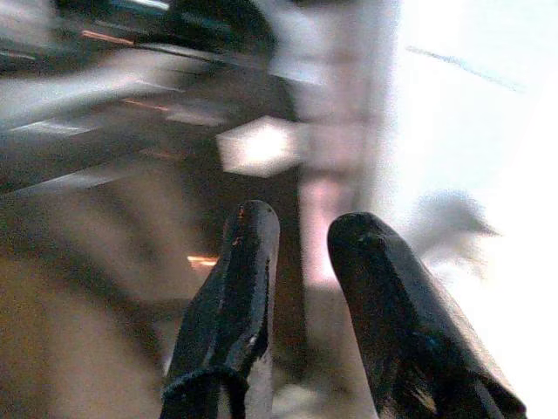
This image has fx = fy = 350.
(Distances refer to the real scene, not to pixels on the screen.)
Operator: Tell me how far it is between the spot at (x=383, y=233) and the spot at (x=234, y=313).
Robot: About 4.2 cm.
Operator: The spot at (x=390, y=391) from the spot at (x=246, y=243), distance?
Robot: About 4.0 cm.
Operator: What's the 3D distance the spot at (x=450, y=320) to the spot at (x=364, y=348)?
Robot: About 2.2 cm.
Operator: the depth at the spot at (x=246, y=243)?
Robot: About 7.6 cm.
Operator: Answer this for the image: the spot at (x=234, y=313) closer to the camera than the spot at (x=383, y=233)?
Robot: Yes.
